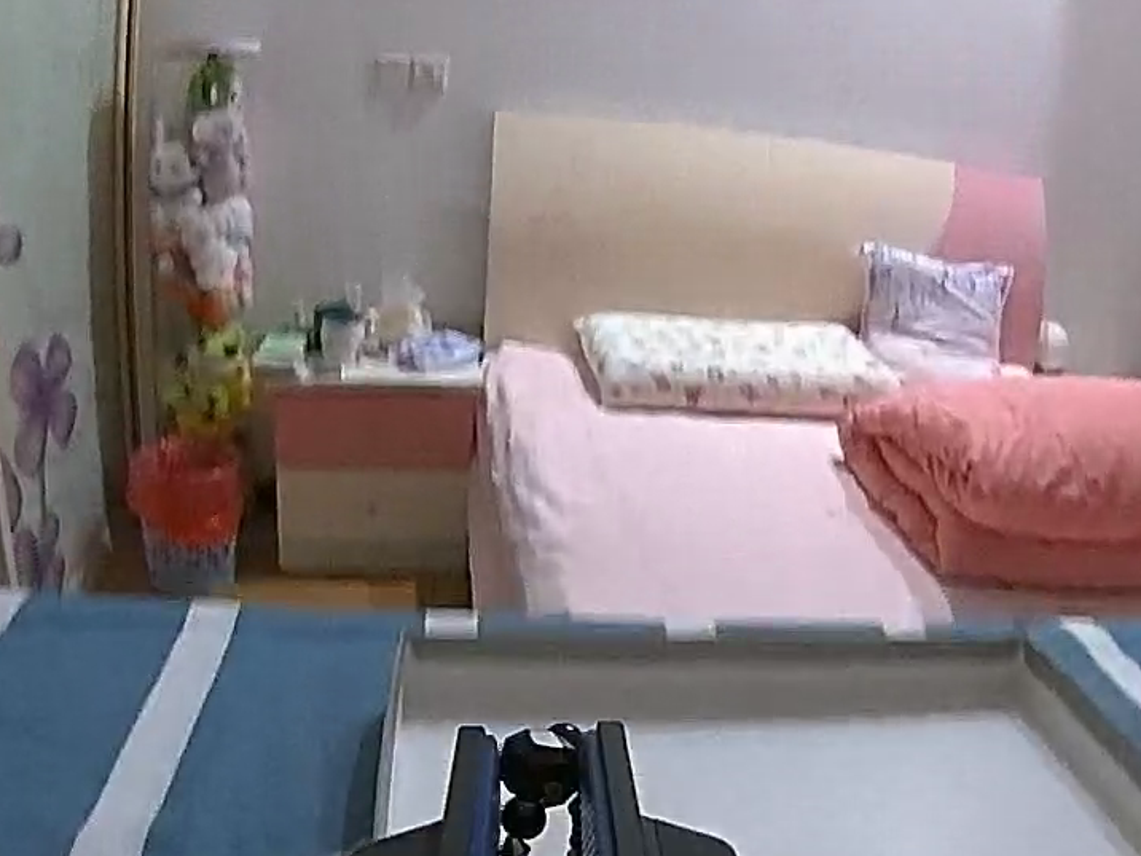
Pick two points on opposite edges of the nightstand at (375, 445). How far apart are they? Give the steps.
Physical size ≈ 44.8 cm
Edge pixels: (375, 367), (375, 569)
Size in pixels = 569 − 367 = 202 px
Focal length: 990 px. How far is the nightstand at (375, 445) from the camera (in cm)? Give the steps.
Distance = focal length × physical size ÷ size in pixels = 990 × 44.8 ÷ 202 = 219.6 cm
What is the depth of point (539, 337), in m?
2.285
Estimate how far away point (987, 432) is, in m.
1.304
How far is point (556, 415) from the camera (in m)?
1.868
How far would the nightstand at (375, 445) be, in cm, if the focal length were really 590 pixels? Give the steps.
Distance = focal length × physical size ÷ size in pixels = 590 × 44.8 ÷ 202 = 130.9 cm
